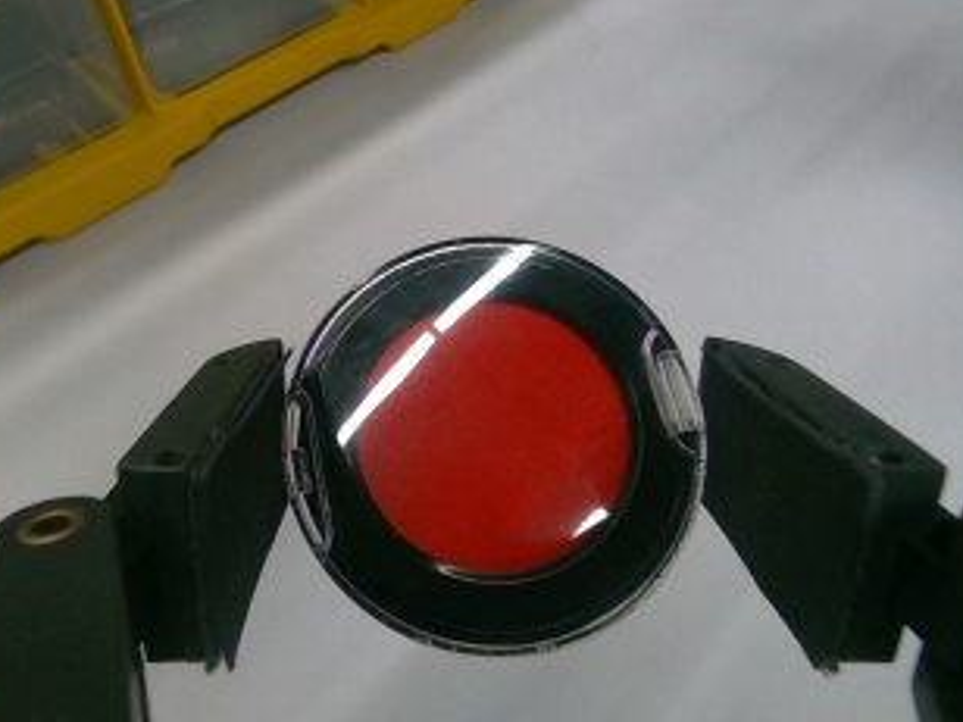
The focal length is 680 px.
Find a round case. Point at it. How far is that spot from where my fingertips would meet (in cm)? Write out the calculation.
Where the fingertips would meet: at (482, 385), depth: about 11.2 cm
Round case: at (495, 442), depth: about 8.3 cm
Forward = object depth - fingertip depth = 8.3 - 11.2 = -2.9 cm
Right of the fingertips: about -0.1 cm
Down from the fingertips: about 0.5 cm
Total distance = sqrt(forward^2 + right^2 + down^2) = sqrt((-2.9)^2 + (-0.1)^2 + 0.5^2) = 2.9 cm
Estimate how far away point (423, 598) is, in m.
0.078
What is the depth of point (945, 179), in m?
0.296
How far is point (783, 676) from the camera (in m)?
0.183
